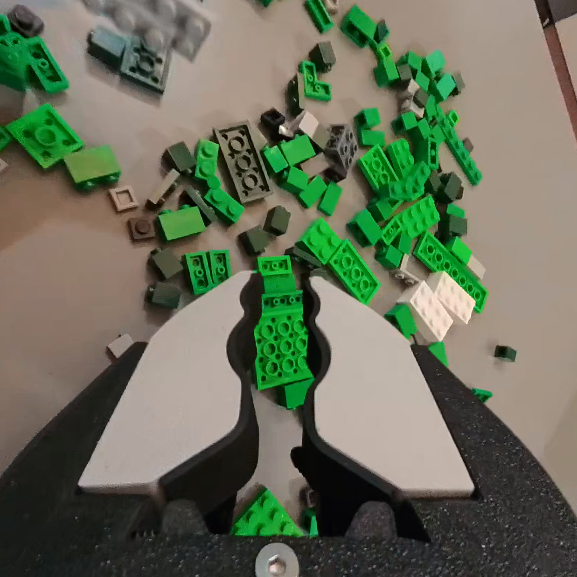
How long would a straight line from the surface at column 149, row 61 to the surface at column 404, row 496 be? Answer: Best guess: 6.5 in.
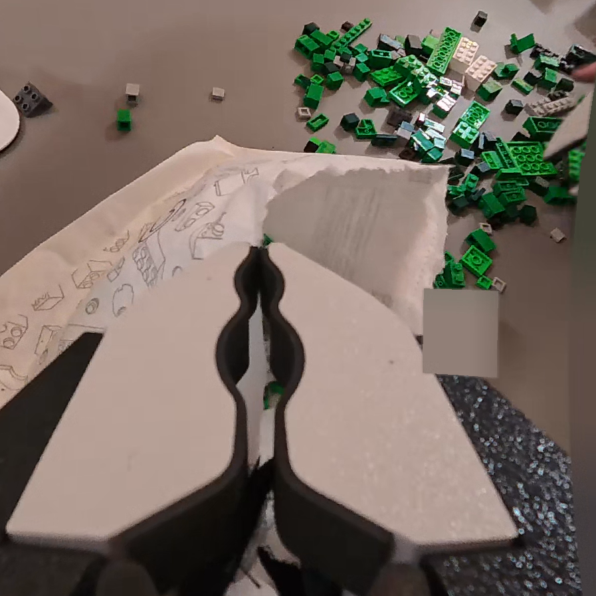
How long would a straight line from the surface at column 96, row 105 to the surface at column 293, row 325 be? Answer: Best guess: 11.6 in.
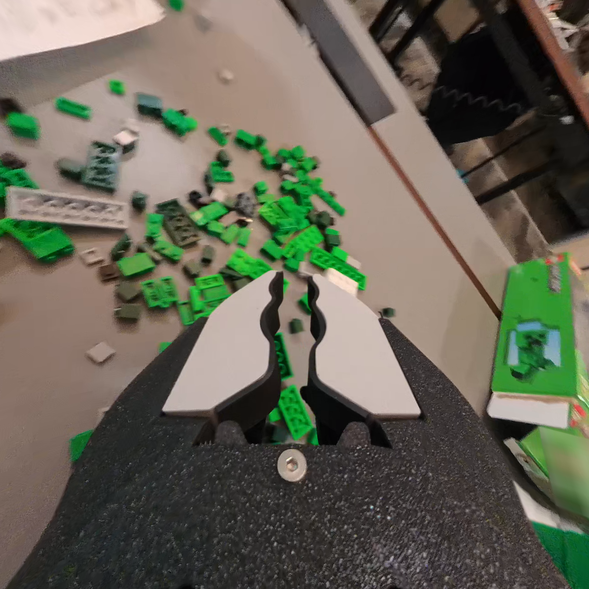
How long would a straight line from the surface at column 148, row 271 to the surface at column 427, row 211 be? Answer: Best guess: 14.1 in.
